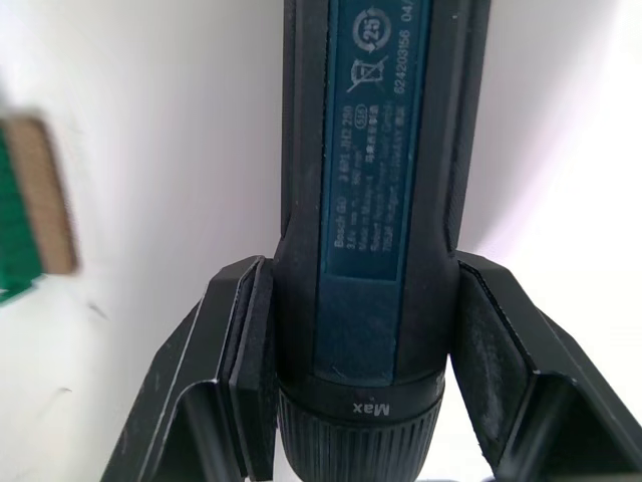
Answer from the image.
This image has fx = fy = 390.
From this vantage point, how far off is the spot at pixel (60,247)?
12.7cm
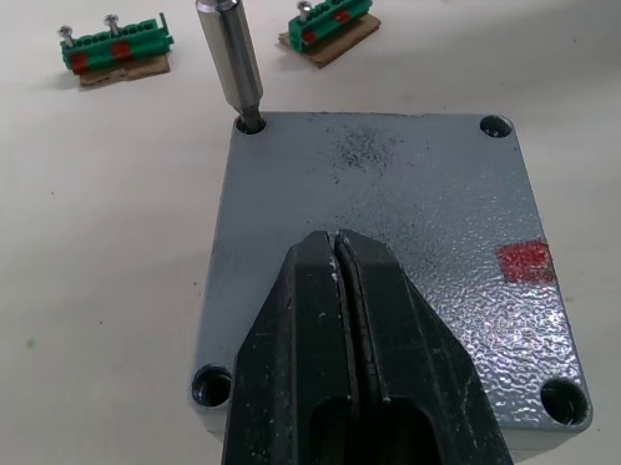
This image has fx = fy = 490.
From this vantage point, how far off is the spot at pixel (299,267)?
8.4cm
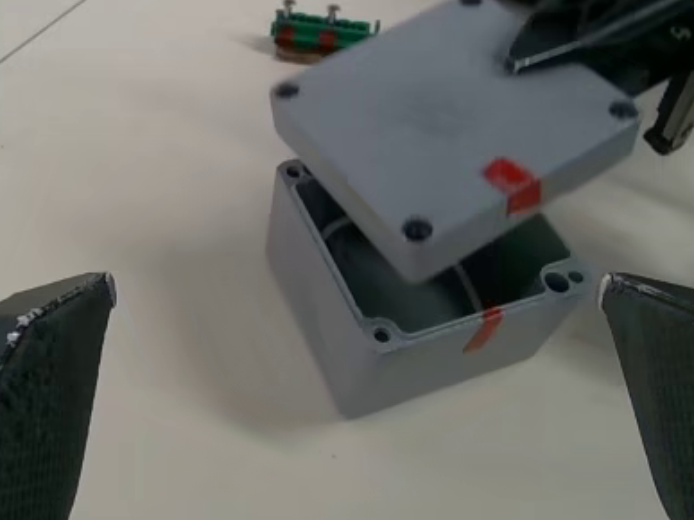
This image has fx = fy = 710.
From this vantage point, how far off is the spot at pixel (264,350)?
22.8cm
